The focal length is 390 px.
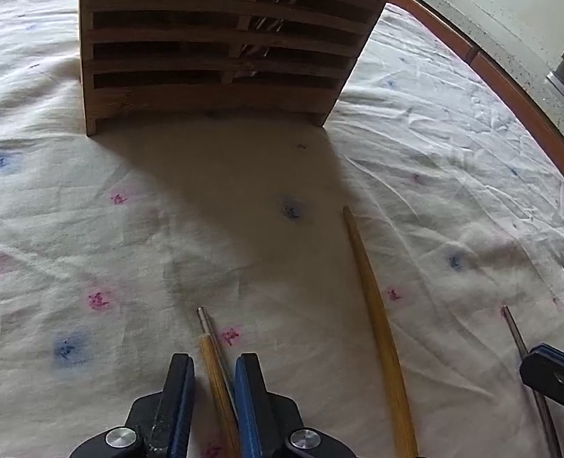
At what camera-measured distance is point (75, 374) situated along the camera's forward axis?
105 mm

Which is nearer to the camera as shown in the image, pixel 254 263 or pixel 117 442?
pixel 117 442

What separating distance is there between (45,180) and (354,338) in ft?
0.480

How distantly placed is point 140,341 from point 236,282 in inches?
1.70

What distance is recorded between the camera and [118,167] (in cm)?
16.2

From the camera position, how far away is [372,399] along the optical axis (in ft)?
0.452

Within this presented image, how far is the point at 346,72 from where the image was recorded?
0.207 m

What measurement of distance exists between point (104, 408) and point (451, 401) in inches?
5.58

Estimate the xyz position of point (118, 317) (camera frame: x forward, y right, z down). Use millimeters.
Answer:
(122, -56, 30)

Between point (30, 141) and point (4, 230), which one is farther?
point (30, 141)

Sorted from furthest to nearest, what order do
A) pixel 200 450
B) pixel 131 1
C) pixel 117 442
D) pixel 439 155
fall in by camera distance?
pixel 439 155 > pixel 131 1 > pixel 200 450 > pixel 117 442

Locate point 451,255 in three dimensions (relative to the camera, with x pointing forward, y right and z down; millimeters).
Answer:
(205, 96, 12)

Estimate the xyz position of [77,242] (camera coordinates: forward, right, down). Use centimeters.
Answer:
(13.2, -7.7, 0.4)

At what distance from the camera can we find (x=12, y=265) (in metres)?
0.117

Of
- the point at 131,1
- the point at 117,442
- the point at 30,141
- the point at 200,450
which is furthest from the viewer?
the point at 30,141

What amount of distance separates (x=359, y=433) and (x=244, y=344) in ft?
0.181

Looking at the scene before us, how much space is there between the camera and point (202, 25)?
0.498 ft

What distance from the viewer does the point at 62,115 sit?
17.0 cm

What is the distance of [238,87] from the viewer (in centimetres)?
19.0

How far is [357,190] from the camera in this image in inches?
8.12

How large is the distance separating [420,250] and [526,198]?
0.179 meters

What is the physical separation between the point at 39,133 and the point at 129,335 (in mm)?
113

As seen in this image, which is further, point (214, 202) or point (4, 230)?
point (214, 202)
